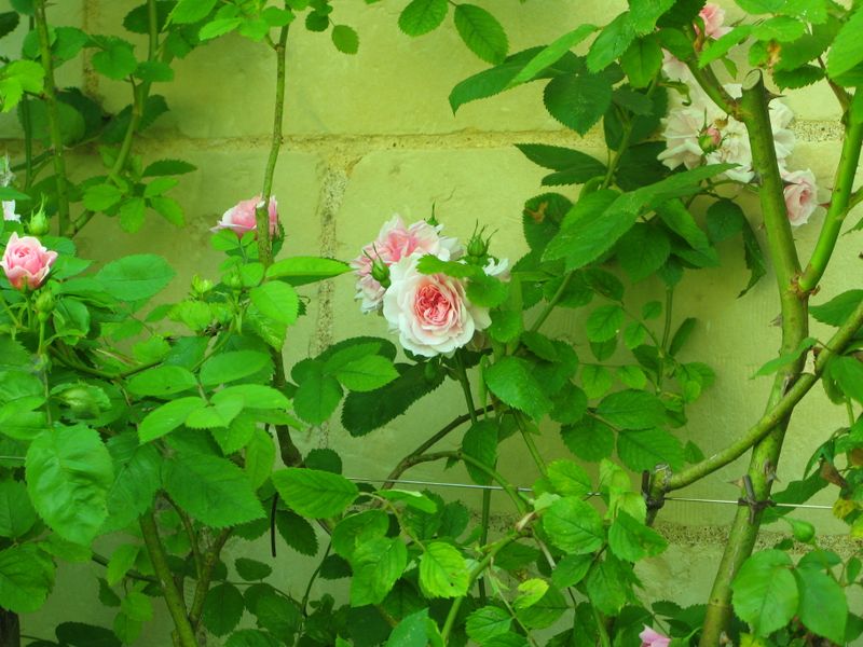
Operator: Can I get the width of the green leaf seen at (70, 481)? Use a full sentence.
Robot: In reality, the green leaf seen at (70, 481) is 0.05 m wide.
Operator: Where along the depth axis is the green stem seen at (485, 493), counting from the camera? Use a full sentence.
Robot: The green stem seen at (485, 493) lies at roughly 1.38 m from the camera.
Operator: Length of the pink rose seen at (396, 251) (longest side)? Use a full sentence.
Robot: Measured end to end, the pink rose seen at (396, 251) is approximately 0.07 m.
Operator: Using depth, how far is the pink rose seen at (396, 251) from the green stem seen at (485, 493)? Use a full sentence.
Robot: A straight line from the pink rose seen at (396, 251) to the green stem seen at (485, 493) would be 0.20 m long.
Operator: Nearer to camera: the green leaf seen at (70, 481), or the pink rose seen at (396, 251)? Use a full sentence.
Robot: Between the green leaf seen at (70, 481) and the pink rose seen at (396, 251), the one that comes first in depth is the green leaf.
